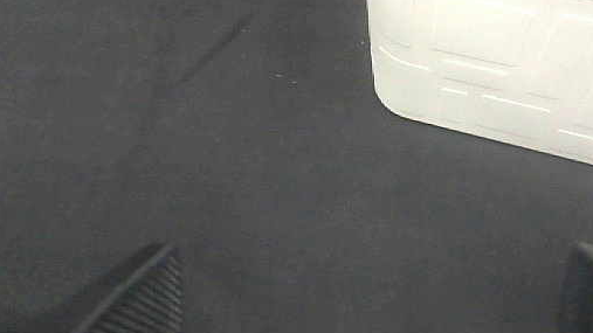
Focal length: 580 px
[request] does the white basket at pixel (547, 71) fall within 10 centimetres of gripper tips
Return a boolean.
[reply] false
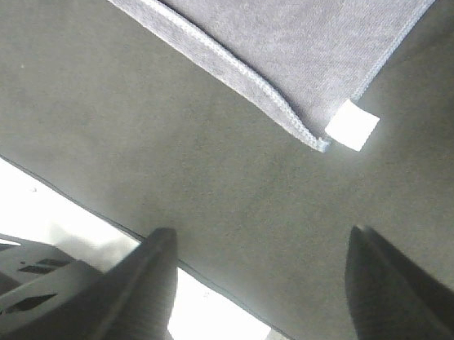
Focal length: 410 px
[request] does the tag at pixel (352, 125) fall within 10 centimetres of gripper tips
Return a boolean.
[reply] false
